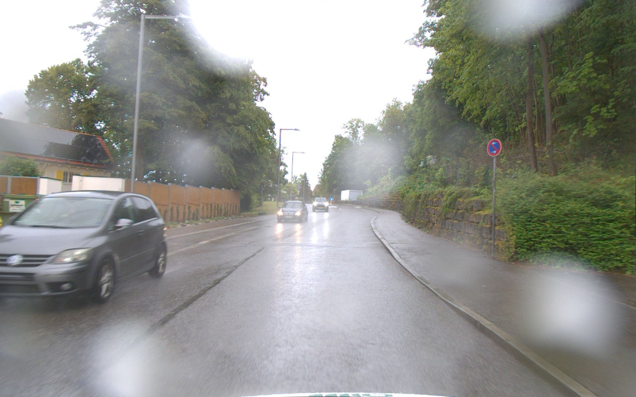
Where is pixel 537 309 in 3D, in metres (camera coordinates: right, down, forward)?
(2.90, 1.47, 7.24)

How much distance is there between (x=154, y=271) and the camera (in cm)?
1018

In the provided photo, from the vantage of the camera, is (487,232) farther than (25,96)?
No

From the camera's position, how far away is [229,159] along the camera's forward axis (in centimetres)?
3658

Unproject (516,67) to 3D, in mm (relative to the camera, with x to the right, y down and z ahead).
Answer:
(6552, -4132, 18092)

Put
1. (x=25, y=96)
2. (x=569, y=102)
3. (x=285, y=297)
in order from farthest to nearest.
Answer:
1. (x=25, y=96)
2. (x=569, y=102)
3. (x=285, y=297)

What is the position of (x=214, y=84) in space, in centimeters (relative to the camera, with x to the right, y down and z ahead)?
(-779, -758, 3828)

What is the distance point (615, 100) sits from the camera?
18251 millimetres

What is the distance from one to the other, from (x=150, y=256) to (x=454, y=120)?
5054 cm

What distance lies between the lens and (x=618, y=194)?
11.1 metres

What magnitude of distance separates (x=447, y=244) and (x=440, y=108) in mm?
39029

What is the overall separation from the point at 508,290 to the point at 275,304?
3.81 m

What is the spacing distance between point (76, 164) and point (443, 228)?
28609mm

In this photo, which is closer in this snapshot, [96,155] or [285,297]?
[285,297]

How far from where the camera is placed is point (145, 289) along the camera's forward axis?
29.2 feet

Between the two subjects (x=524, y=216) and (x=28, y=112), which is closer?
(x=524, y=216)

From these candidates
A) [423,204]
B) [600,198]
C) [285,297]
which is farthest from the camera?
[423,204]

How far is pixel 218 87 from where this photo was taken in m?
37.5

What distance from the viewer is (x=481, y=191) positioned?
60.5ft

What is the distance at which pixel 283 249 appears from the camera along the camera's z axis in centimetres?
1635

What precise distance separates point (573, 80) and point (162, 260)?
54.6ft

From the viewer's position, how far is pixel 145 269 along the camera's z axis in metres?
9.07

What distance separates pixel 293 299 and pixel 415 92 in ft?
173
